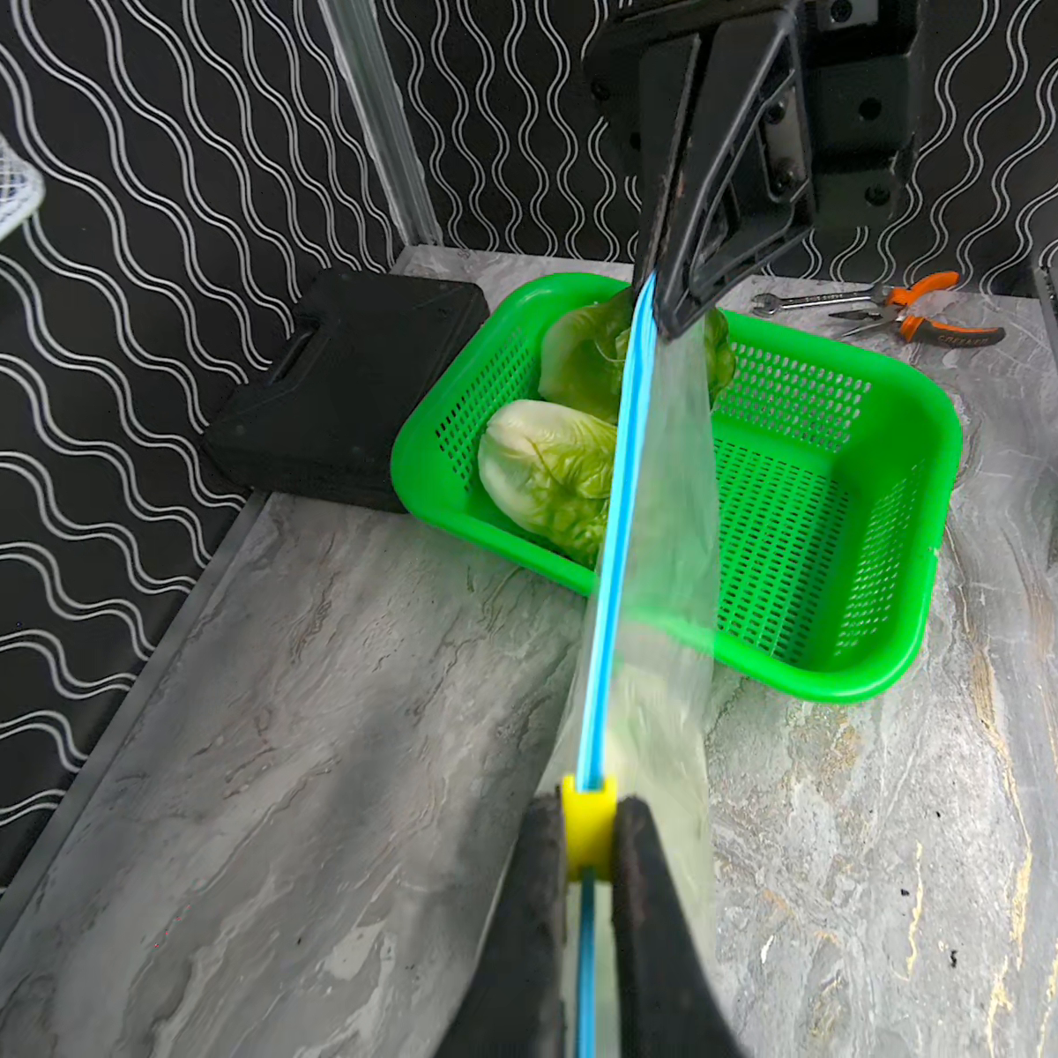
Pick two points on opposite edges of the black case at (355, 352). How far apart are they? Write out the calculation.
Real span ≈ 22.6 cm
Edges: (294, 493), (389, 275)
Span in pixels = sqrt((389 - 294)^2 + (493 - 275)^2) = 238 px
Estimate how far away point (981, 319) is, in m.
0.613
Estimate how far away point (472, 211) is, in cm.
75.6
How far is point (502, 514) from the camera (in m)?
0.499
